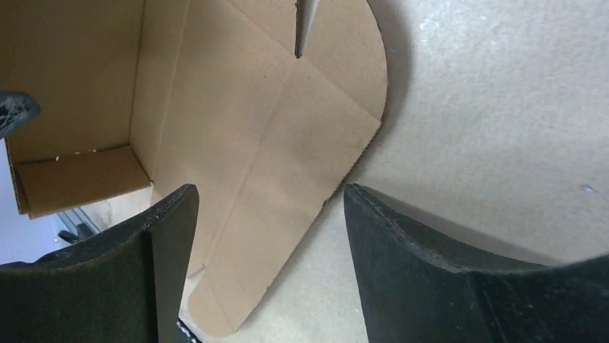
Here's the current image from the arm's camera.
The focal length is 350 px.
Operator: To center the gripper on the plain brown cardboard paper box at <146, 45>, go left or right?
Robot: Left.
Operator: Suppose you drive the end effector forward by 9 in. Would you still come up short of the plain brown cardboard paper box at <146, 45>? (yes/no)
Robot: No.
